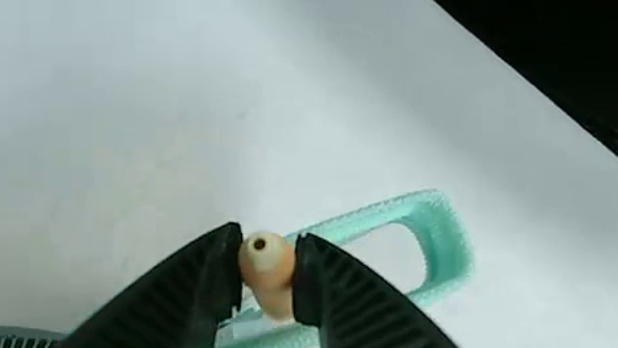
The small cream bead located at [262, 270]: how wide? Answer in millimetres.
11 millimetres.
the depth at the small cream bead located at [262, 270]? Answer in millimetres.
130 millimetres.
